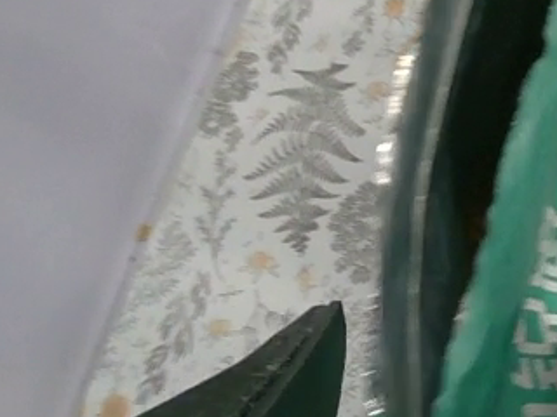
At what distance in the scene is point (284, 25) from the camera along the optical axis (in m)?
0.65

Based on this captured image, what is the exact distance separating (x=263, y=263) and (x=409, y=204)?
17.62 inches

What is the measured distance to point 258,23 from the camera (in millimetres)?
662

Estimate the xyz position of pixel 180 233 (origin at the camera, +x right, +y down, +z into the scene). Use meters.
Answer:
(-0.073, 0.021, 0.629)

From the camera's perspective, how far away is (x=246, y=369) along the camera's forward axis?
0.11 meters

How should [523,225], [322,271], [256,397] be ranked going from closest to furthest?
[256,397], [523,225], [322,271]

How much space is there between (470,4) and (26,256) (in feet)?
1.66

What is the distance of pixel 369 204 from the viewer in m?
0.54

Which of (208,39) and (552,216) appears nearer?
(552,216)

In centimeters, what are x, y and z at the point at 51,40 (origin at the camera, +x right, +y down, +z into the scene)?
(-15.2, -11.6, 57.4)

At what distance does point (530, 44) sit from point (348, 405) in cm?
39.5

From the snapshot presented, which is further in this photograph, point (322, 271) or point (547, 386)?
point (322, 271)

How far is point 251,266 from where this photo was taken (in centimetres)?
58.1

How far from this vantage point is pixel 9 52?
0.55 meters

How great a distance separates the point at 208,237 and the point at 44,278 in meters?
0.12

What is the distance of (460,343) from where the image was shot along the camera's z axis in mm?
126

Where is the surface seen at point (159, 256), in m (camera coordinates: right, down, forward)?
(-0.090, 0.039, 0.632)

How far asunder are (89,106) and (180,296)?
15.7cm

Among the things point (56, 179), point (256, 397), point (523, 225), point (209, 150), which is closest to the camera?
point (256, 397)

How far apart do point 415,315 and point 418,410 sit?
0.64 inches

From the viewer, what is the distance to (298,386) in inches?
4.21

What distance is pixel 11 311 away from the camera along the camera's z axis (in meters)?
0.59

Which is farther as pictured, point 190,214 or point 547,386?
point 190,214
